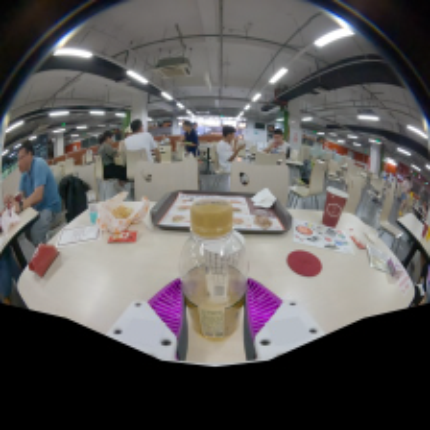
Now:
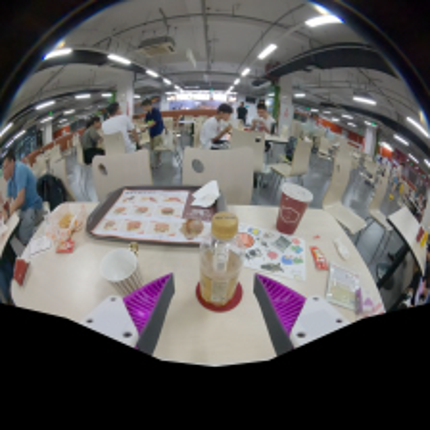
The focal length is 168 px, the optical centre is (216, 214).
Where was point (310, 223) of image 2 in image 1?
[343, 221]
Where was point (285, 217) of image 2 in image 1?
[330, 212]
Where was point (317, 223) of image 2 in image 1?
[348, 221]
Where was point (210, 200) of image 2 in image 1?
[269, 202]
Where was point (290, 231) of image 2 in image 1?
[334, 224]
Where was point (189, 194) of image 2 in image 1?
[246, 199]
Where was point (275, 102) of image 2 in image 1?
[285, 127]
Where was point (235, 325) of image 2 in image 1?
[326, 283]
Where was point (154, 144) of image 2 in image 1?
hidden
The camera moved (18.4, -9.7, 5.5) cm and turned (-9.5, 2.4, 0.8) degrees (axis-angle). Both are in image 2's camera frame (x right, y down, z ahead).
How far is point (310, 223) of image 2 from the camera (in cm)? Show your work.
Match in image 1: (343, 221)
Lens distortion: too large to triangulate
Depth by eye ≈ 49.2 cm
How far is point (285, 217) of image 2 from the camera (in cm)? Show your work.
Match in image 1: (330, 212)
Lens distortion: too large to triangulate
Depth by eye ≈ 42.1 cm
